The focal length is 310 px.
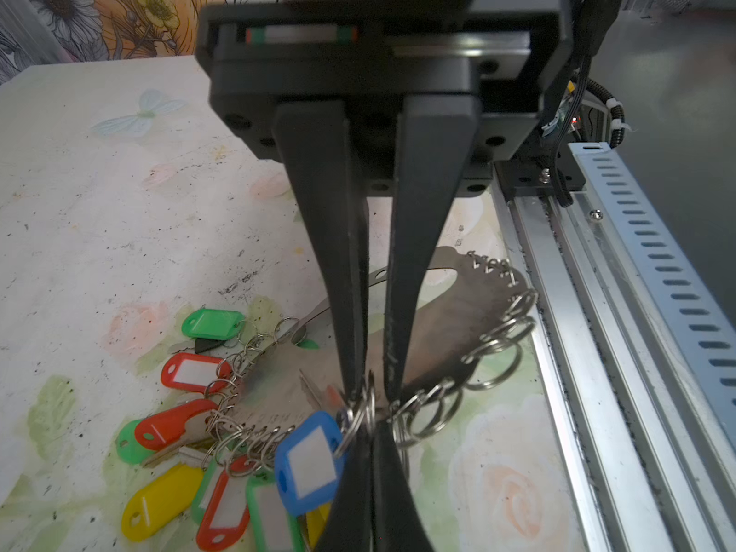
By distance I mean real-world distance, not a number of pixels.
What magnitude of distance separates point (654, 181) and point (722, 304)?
11.9 cm

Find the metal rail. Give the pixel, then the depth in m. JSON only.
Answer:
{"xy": [613, 334], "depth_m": 0.204}

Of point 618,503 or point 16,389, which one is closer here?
point 618,503

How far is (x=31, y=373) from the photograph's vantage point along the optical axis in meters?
0.22

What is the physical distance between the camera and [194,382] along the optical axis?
0.20 metres

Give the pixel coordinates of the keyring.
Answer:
(459,316)

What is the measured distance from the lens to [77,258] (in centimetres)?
27.8

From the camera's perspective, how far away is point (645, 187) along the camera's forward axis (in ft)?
0.89

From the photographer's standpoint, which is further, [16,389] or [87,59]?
[87,59]

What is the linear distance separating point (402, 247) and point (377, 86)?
3.8 centimetres

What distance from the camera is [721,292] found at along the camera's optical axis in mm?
212

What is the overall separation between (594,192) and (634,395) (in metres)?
0.17

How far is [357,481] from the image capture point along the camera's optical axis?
72mm

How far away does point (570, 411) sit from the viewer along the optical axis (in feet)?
0.62

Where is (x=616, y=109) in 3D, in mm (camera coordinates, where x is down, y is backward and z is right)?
(-163, -314, 261)

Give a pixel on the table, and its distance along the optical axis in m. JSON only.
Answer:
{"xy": [86, 215], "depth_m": 0.308}

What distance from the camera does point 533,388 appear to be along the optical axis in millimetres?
191

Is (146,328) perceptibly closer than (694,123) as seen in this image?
Yes

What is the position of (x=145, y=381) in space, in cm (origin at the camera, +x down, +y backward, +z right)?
(6.5, -21.2, -14.8)

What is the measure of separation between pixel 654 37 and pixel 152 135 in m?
0.68

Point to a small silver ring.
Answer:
(358,424)
